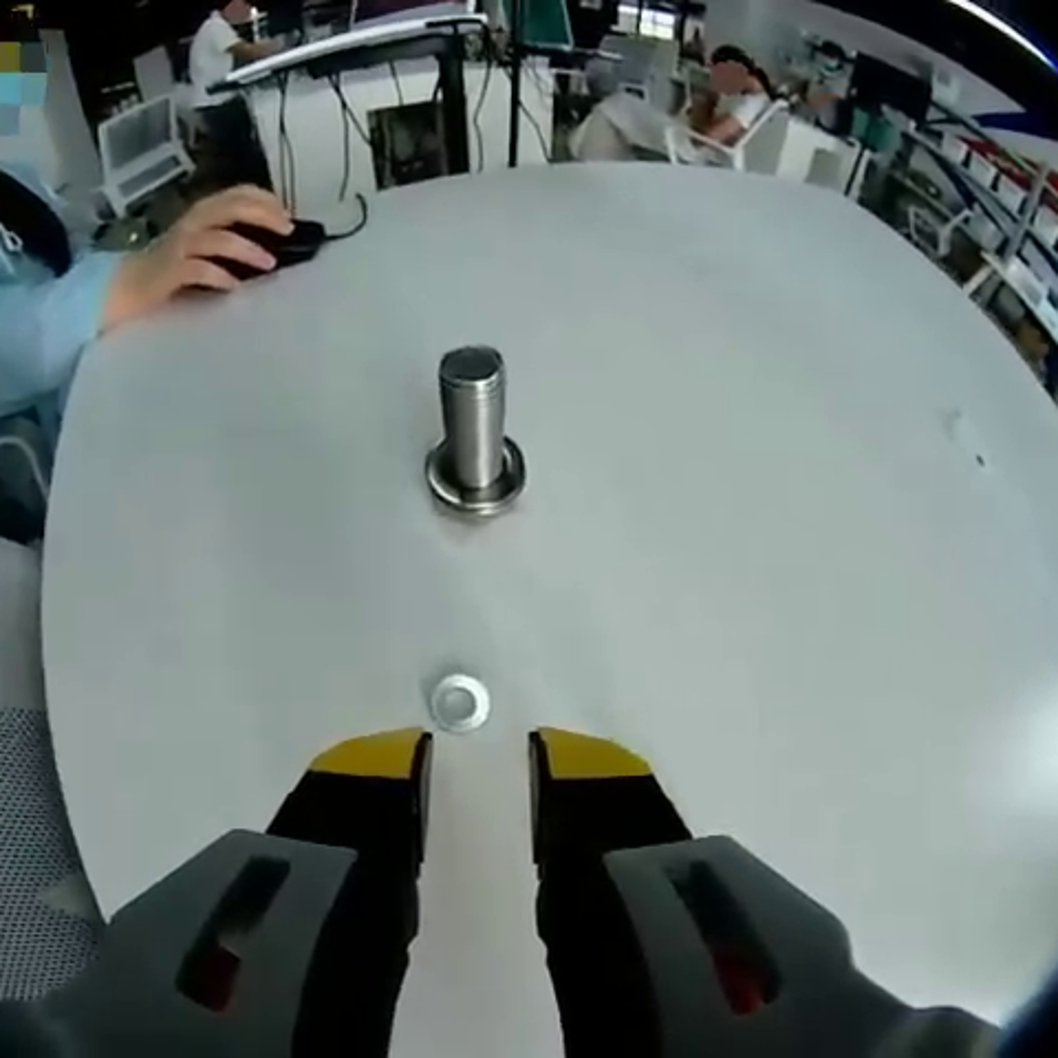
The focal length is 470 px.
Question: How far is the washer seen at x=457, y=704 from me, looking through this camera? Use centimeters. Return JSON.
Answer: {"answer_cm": 14.6}

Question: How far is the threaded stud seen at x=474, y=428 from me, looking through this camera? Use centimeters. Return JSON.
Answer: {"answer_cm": 13.9}

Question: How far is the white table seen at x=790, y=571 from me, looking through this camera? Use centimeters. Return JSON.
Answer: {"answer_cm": 16.2}

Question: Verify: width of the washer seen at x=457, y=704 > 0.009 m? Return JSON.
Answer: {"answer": true}

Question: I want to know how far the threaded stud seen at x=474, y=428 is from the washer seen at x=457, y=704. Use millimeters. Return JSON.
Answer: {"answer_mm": 89}

